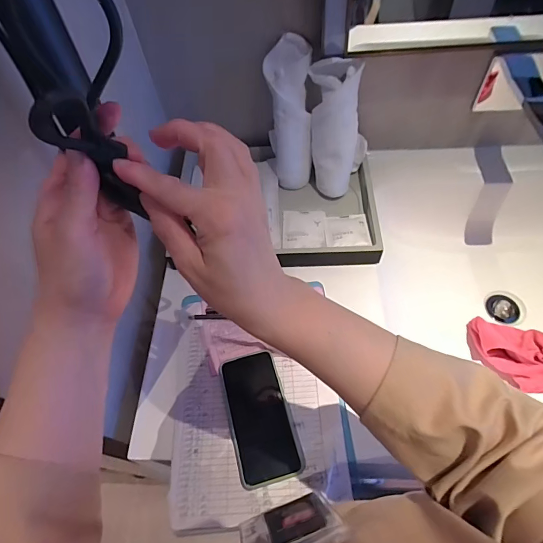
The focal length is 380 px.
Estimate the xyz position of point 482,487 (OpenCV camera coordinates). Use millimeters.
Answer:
(128, 131, 232)

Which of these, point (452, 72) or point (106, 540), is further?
point (106, 540)

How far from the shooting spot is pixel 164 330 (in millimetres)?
576

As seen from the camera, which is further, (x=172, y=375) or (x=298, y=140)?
(x=298, y=140)

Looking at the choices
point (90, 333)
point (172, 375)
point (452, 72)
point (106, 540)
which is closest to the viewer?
point (90, 333)

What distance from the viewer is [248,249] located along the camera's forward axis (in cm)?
23.1

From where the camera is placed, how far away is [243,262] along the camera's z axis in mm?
230

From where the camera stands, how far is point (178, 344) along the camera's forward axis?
1.859ft

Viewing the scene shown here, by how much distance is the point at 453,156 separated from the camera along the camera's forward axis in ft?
2.44

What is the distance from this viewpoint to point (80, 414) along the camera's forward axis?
0.26 metres

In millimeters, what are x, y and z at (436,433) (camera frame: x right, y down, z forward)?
(108, 106, 250)

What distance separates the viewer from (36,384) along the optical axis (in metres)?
0.24

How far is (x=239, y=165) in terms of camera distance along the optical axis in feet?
0.80

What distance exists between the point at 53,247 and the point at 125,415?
0.39 m

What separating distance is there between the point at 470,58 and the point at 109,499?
139.8 centimetres

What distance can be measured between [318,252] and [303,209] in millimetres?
100

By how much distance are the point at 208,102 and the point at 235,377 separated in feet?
1.59

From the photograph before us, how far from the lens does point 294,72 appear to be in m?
0.57

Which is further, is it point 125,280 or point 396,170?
point 396,170

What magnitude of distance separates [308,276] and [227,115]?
0.33m

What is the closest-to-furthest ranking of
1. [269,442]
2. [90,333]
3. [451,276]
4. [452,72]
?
[90,333]
[269,442]
[452,72]
[451,276]

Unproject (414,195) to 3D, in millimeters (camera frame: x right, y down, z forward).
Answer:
(308, -164, 824)

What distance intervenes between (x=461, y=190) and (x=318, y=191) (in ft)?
0.95
